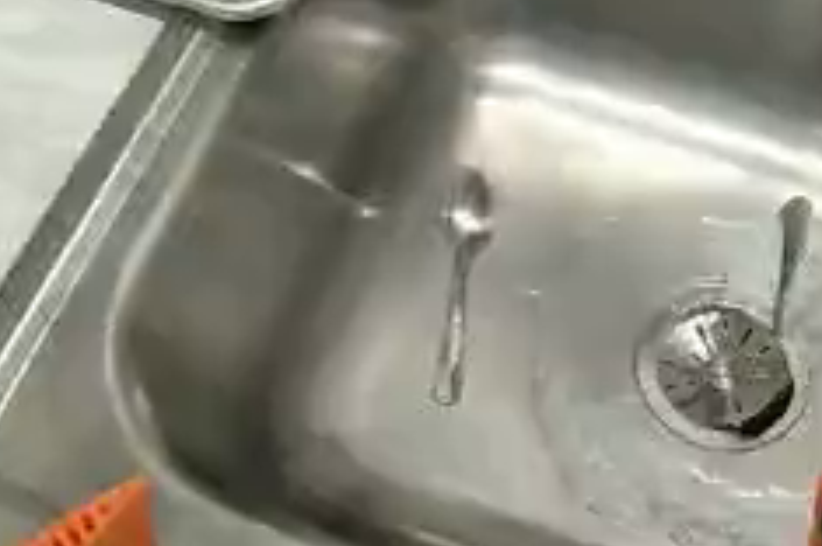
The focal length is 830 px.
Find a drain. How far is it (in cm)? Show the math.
Location: (711, 362)
Edge pixels: (681, 305), (750, 443)
Apparent size = sqrt((750 - 681)^2 + (443 - 305)^2) = 154 px
Physical size ≈ 9.8 cm
Depth = focal length * physical size / apparent size = 830 * 9.8 / 154 = 52.8 cm
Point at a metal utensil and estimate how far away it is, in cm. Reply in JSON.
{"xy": [463, 218], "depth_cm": 56.1}
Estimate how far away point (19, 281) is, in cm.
33.1
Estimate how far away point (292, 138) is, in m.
0.420
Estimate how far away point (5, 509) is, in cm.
29.9
